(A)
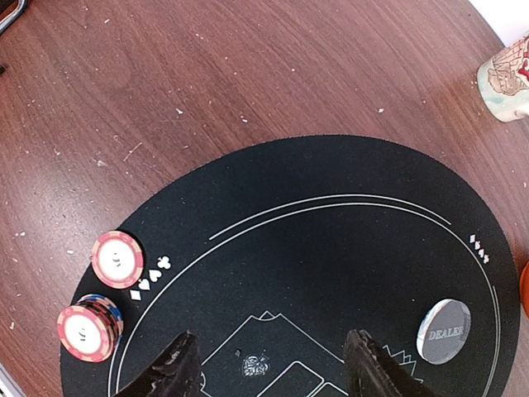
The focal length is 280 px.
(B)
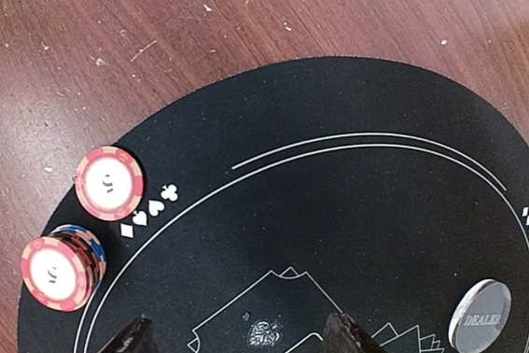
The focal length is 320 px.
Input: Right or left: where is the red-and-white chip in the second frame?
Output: Left
